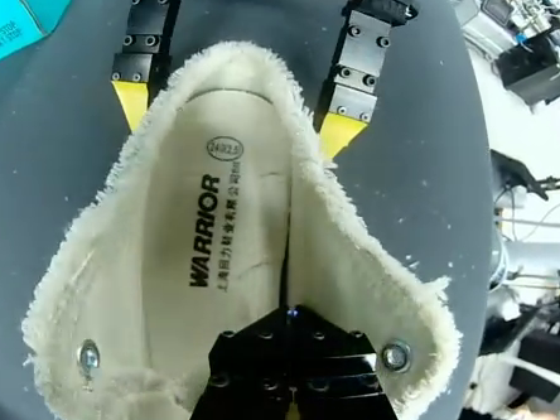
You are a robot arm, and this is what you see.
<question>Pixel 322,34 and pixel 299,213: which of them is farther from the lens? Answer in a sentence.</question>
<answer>As for pixel 322,34 and pixel 299,213, the farther away is pixel 322,34.</answer>
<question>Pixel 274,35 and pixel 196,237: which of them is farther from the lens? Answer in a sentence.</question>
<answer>As for pixel 274,35 and pixel 196,237, the farther away is pixel 274,35.</answer>
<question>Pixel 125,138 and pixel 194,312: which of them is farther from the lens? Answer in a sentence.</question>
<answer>As for pixel 125,138 and pixel 194,312, the farther away is pixel 125,138.</answer>
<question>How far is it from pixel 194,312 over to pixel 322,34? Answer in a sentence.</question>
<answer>The 3D distance between pixel 194,312 and pixel 322,34 comes to 195 mm.</answer>
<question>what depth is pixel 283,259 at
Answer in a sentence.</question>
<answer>Pixel 283,259 is at a depth of 121 mm.</answer>
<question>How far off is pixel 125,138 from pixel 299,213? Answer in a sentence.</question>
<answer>The real-world distance between pixel 299,213 and pixel 125,138 is approximately 108 mm.</answer>
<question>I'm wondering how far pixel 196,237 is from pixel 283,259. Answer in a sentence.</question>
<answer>Pixel 283,259 and pixel 196,237 are 41 mm apart.</answer>
